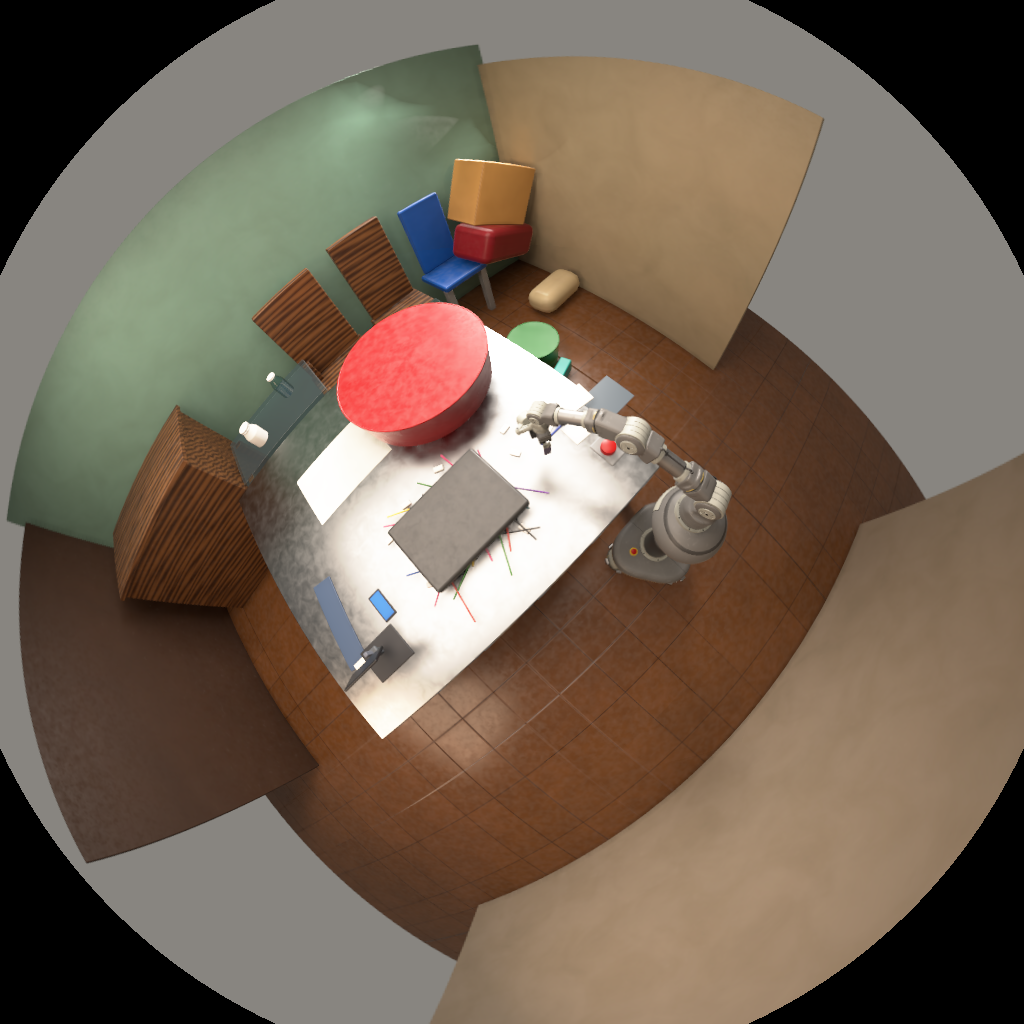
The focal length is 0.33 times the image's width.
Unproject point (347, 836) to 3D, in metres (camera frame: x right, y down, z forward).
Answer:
(-1.458, 2.877, 1.765)

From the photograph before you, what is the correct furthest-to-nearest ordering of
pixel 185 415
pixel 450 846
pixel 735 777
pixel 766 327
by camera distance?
pixel 766 327
pixel 450 846
pixel 185 415
pixel 735 777

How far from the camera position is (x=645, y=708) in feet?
5.972

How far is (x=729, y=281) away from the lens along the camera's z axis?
153.6 cm

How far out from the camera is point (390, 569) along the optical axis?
1.508 m

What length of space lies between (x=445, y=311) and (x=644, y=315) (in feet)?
5.991

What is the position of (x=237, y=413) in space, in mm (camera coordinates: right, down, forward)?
(-2153, -772, 1978)

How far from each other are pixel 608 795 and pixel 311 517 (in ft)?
8.499

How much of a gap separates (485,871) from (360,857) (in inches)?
47.16

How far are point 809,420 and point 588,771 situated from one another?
3279 millimetres

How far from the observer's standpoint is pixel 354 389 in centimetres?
154.2

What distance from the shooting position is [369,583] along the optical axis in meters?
1.506

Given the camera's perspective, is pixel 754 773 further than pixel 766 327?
No

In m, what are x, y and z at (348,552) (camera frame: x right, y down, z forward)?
(-0.820, 0.203, 1.563)

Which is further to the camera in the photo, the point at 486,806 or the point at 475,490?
the point at 486,806

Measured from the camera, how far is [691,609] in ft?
6.344

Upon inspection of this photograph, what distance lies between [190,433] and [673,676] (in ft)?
11.641

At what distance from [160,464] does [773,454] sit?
4334mm

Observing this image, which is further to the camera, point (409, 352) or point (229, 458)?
point (229, 458)

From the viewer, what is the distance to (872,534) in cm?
155.7

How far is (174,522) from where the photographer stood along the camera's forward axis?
1400 millimetres

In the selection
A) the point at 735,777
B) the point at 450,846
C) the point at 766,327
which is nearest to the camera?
the point at 735,777

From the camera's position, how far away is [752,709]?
1668mm
